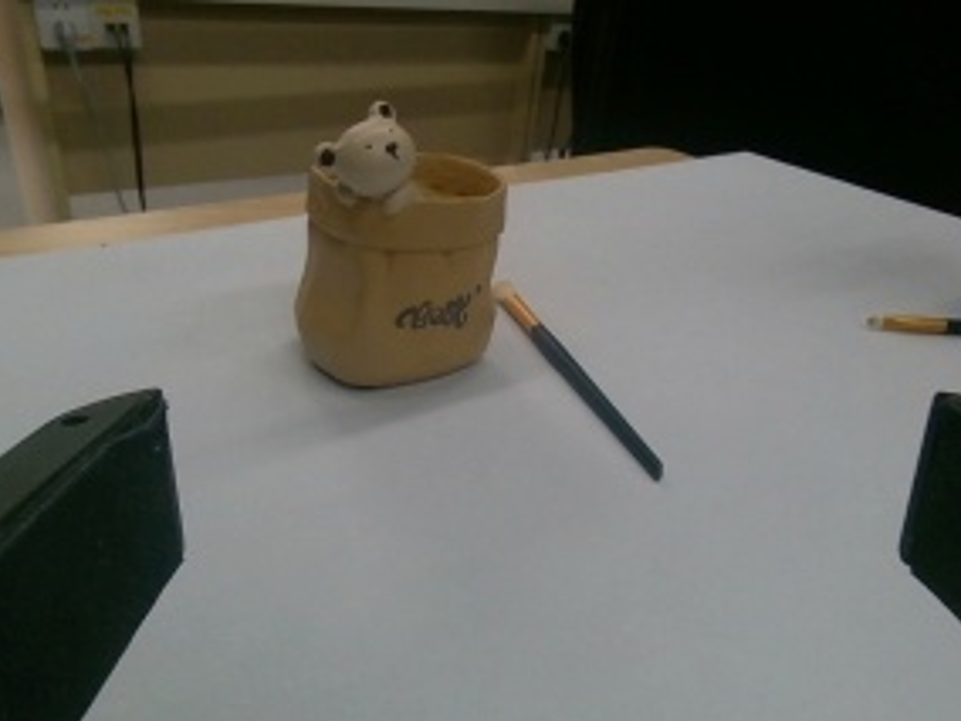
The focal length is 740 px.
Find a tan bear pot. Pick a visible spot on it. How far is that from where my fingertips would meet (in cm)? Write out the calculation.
Where the fingertips would meet: at (530, 447), depth: about 11.2 cm
Tan bear pot: at (400, 269), depth: about 26.8 cm
Ahead = object depth - fingertip depth = 26.8 - 11.2 = 15.6 cm
Right of the fingertips: about -3.2 cm
Down from the fingertips: about -5.6 cm
Straight-line distance = sqrt(ahead^2 + right^2 + down^2) = sqrt(15.6^2 + (-3.2)^2 + (-5.6)^2) = 16.9 cm
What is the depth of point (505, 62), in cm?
181.2
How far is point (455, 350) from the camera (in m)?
0.30
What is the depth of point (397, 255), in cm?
26.6
